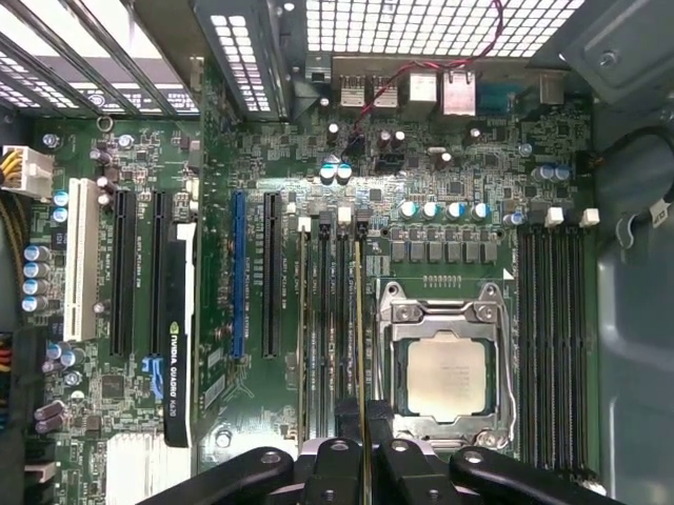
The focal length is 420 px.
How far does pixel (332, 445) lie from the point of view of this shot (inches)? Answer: About 4.6 inches
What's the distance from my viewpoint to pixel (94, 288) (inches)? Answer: About 8.8 inches
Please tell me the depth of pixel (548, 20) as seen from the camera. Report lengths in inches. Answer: About 6.9 inches
